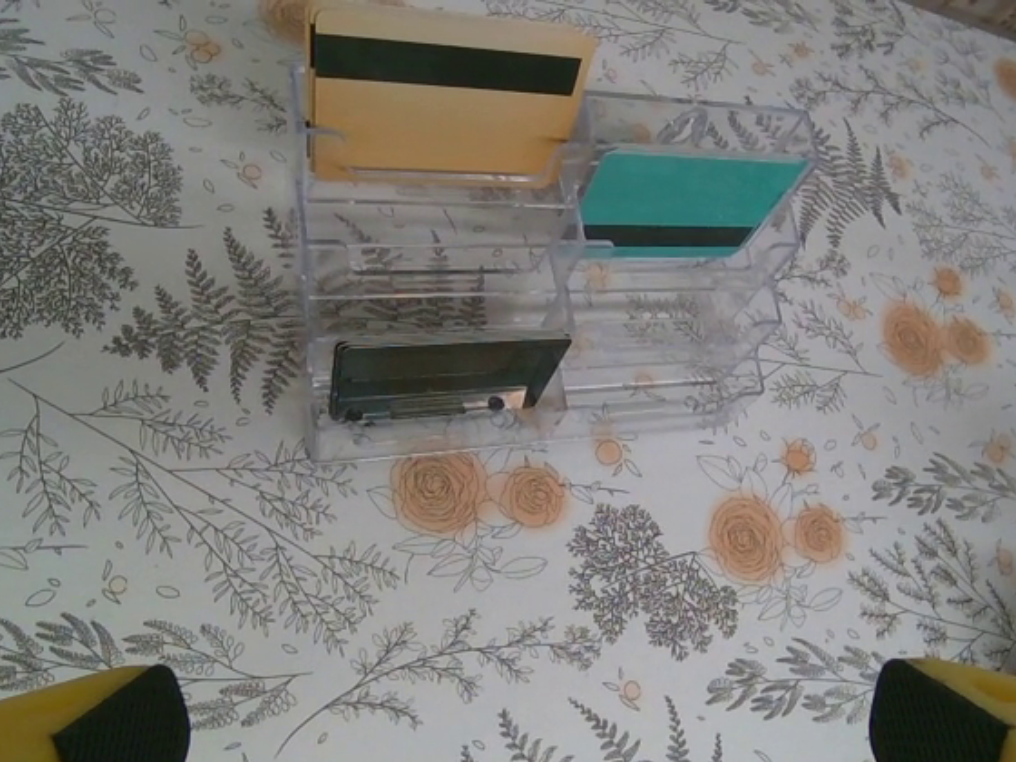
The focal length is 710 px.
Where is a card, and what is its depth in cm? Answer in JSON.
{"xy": [423, 91], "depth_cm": 22.4}
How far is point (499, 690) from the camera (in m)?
0.276
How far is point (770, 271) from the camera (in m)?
0.380
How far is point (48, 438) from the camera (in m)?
0.253
